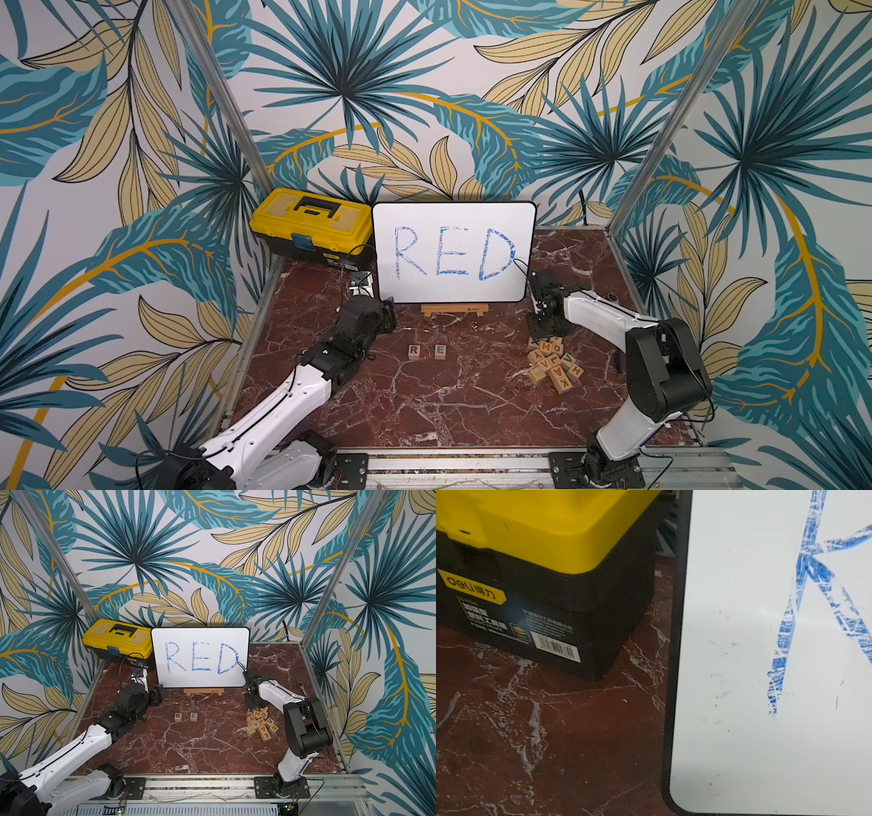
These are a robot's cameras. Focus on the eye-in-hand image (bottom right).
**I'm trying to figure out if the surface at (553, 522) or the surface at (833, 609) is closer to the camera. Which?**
Pretty sure it's the surface at (833, 609).

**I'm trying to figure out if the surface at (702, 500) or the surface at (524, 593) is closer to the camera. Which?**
Pretty sure it's the surface at (702, 500).

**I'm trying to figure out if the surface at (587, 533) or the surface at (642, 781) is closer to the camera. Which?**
Pretty sure it's the surface at (587, 533).

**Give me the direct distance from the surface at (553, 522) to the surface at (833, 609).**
Roughly 168 millimetres.

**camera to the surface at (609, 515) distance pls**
253 millimetres, roughly.

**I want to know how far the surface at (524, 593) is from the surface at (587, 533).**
Looks like 69 millimetres.

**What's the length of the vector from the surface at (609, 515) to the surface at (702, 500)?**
The distance is about 107 millimetres.

